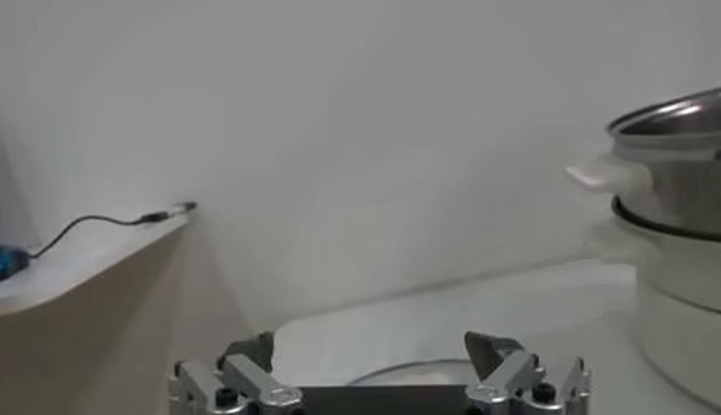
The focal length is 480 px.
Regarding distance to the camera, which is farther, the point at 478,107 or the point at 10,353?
the point at 10,353

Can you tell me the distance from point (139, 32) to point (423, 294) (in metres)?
0.57

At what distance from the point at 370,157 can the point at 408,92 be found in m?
0.11

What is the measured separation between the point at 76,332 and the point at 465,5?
803 millimetres

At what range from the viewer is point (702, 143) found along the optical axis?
313mm

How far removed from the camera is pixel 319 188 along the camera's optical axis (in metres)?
0.72

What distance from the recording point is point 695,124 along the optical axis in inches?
19.18

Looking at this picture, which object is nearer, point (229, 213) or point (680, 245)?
point (680, 245)

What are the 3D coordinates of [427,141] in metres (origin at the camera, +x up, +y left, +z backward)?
(0.094, -0.096, -0.704)

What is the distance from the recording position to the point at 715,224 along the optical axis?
322mm

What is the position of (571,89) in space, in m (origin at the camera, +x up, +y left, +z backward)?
(0.164, -0.294, -0.681)

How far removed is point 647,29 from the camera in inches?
26.06

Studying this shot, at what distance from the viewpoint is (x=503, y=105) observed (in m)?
0.69

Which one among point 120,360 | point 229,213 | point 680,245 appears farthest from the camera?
point 120,360

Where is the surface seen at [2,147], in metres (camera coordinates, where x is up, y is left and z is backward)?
(0.095, 0.569, -0.739)

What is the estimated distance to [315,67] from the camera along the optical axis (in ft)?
2.27

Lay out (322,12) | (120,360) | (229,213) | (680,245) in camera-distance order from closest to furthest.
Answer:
(680,245) → (322,12) → (229,213) → (120,360)

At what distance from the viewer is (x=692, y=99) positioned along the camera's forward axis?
0.49 m

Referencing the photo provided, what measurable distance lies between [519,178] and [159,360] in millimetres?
651

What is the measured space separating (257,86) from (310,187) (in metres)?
0.17

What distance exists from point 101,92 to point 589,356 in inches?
29.09

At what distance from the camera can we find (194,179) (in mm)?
731
